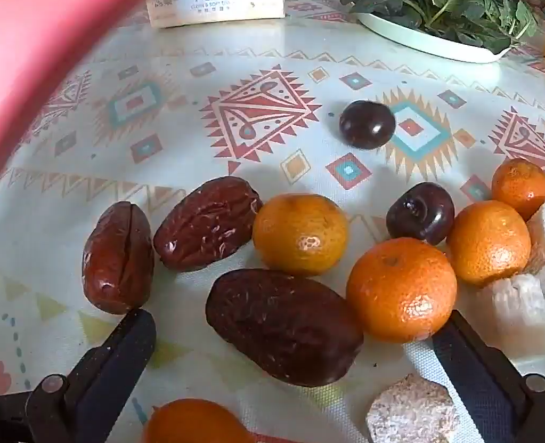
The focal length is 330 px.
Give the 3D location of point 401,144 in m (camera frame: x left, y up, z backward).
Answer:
(-0.071, 0.043, -0.167)

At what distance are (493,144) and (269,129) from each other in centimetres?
14.0

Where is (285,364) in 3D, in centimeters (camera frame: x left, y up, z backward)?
(-0.3, -4.0, -8.5)

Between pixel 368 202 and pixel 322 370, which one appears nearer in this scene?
pixel 322 370

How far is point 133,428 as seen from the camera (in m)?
0.093

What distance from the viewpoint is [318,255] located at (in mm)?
103

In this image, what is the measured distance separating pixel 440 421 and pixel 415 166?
4.84 inches

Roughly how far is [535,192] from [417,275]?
83 millimetres

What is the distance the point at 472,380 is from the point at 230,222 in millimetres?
95

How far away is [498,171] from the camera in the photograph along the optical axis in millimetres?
128

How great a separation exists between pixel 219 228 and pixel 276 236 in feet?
0.079

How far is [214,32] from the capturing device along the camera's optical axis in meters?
0.272

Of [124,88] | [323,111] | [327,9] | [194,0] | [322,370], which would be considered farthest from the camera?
[327,9]

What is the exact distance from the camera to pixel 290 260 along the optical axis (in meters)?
0.103

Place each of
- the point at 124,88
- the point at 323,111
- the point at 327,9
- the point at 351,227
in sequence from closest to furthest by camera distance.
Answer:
the point at 351,227 → the point at 323,111 → the point at 124,88 → the point at 327,9

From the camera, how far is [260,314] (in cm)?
9.1

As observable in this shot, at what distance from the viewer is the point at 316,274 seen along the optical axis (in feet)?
0.353

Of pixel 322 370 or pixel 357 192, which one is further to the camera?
pixel 357 192

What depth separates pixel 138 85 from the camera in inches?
8.69

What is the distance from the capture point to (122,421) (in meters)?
0.095

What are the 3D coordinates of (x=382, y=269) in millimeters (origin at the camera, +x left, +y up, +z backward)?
(-33, -15, -95)

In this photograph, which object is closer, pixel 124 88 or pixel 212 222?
pixel 212 222

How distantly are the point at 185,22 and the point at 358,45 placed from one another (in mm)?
174
